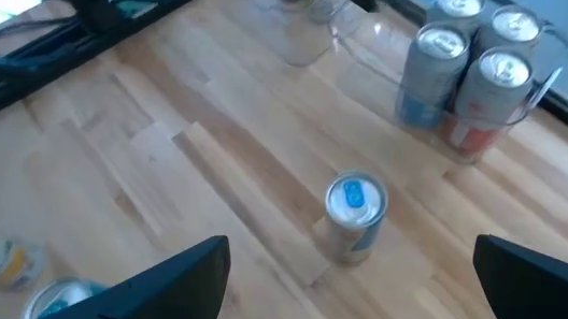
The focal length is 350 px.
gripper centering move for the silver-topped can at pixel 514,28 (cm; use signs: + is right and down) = [19.6, -8.8]
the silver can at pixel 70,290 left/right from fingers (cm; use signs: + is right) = -20.9
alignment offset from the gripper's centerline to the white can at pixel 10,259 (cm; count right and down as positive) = [-34.3, 14.2]
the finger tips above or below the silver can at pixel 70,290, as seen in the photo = above
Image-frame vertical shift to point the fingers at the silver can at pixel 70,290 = down
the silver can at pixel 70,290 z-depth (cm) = 27.0
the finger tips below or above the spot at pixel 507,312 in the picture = above
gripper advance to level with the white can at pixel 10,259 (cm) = 22.0
